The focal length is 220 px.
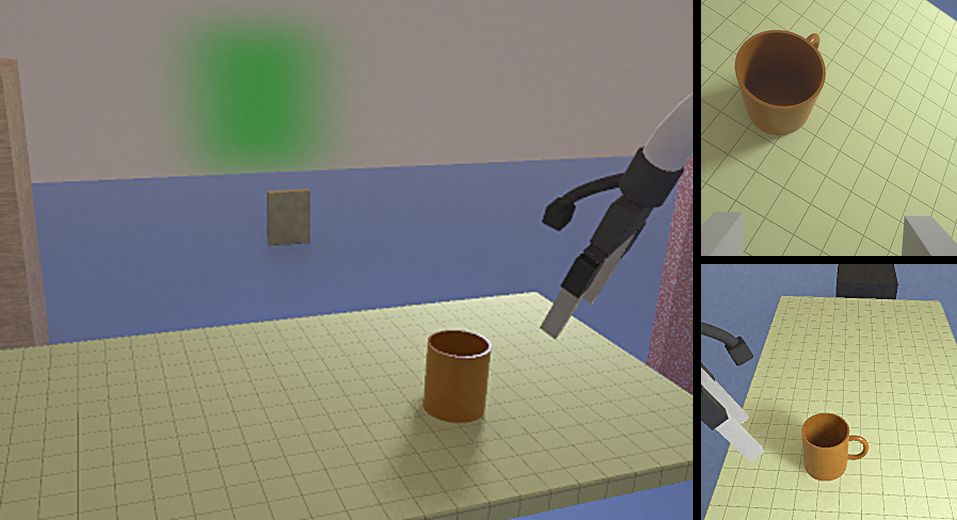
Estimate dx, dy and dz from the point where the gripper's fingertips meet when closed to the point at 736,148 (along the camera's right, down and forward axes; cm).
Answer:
(-10.9, -2.6, 16.2)

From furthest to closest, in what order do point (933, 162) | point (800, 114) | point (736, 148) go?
point (933, 162), point (736, 148), point (800, 114)

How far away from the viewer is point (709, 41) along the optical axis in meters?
0.295

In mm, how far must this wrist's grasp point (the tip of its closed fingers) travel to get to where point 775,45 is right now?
196

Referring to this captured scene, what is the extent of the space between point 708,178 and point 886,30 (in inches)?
13.66

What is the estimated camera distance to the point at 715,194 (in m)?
0.247

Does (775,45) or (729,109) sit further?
(729,109)

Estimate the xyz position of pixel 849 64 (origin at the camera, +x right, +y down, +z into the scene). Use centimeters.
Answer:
(3.1, -9.8, 33.9)

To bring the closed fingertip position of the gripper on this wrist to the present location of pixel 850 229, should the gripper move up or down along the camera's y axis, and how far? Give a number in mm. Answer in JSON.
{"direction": "down", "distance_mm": 75}

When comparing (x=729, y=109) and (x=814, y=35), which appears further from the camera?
(x=729, y=109)

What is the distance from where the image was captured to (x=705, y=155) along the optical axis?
0.839 feet

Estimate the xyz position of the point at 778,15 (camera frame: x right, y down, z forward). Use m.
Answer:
(-0.076, -0.170, 0.332)

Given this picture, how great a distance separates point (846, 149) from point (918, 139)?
11.6 cm

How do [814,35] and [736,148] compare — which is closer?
[814,35]

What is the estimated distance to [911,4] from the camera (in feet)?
1.341

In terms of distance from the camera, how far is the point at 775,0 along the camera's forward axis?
33.8cm

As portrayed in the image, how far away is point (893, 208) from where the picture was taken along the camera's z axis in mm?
292

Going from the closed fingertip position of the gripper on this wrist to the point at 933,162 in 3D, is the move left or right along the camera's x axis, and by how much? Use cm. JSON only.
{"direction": "right", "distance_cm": 15.8}

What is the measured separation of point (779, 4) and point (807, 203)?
29.5cm

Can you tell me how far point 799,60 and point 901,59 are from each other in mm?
194

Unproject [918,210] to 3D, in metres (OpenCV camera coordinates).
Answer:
(0.122, 0.112, 0.300)

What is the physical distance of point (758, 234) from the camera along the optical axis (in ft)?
0.808

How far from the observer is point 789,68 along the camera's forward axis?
0.277 metres

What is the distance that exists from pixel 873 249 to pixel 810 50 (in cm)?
24.5

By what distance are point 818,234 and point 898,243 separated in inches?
4.12

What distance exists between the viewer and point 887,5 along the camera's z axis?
1.290 feet

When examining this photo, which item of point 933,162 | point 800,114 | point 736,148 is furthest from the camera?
point 933,162
